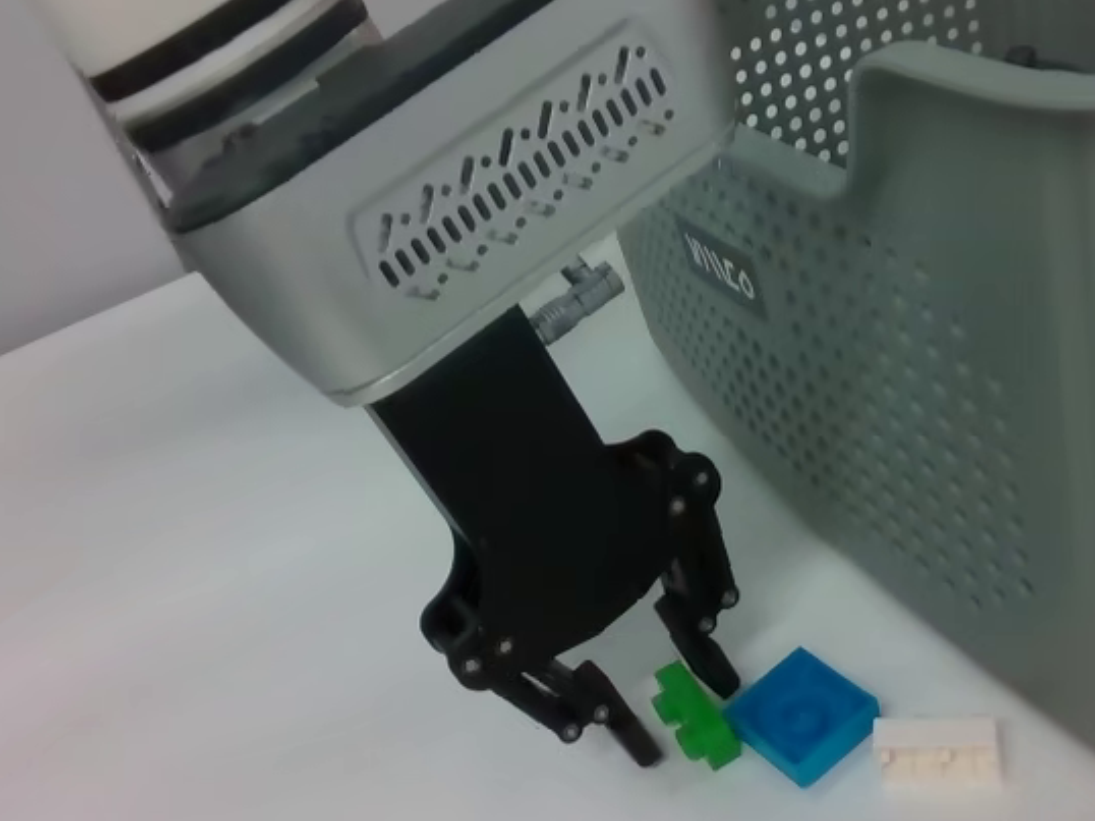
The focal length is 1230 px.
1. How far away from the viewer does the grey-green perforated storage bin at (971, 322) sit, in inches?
10.1in.
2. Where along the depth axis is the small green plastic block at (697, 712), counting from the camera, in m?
0.354m.
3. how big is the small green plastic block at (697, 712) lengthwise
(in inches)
1.4in.
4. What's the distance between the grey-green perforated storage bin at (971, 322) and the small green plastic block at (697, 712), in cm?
15.1cm.
